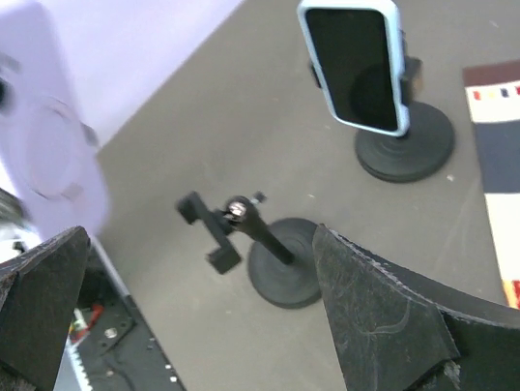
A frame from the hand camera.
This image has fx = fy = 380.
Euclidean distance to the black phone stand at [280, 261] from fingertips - 0.337 meters
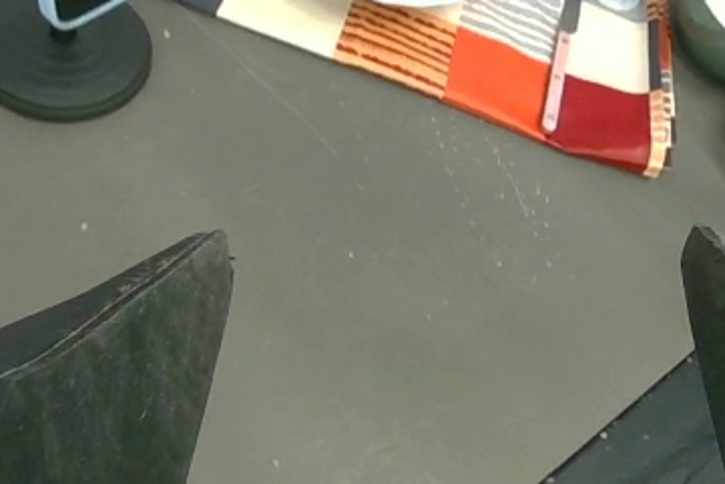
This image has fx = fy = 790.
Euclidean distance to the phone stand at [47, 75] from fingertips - 0.444 meters
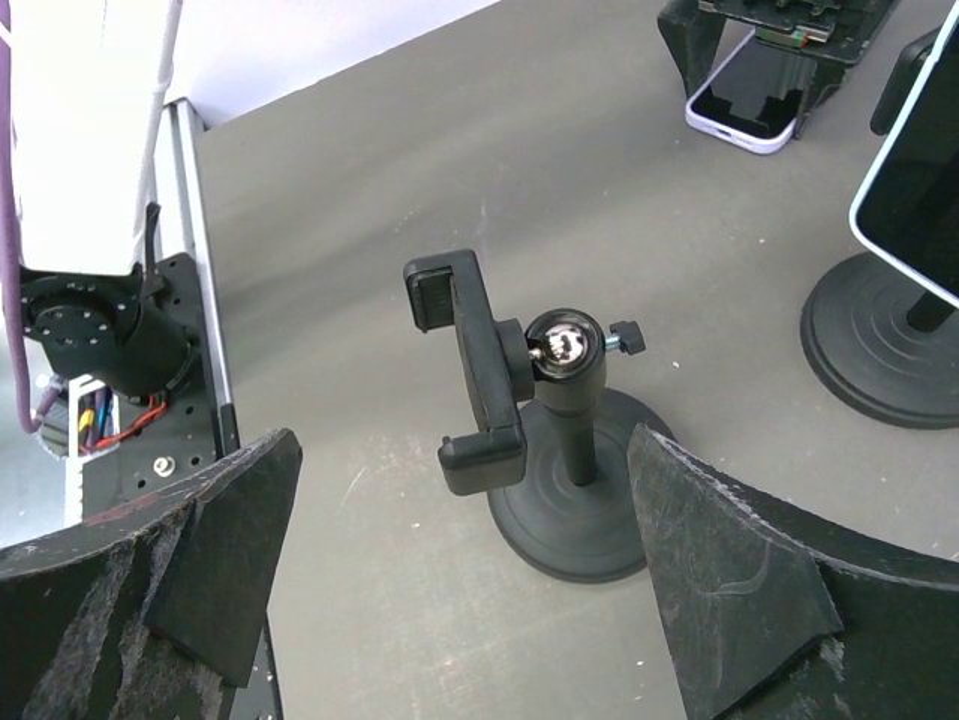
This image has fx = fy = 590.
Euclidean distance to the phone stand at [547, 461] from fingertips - 0.198 meters
